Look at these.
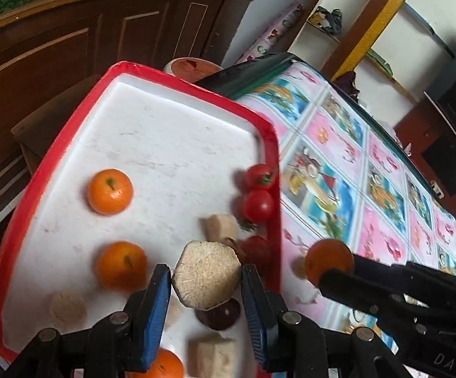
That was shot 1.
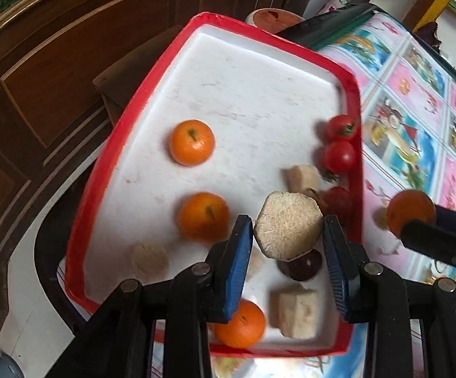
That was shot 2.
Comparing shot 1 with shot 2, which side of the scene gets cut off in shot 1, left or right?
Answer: left
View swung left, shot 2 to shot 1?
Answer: no
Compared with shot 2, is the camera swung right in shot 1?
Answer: yes
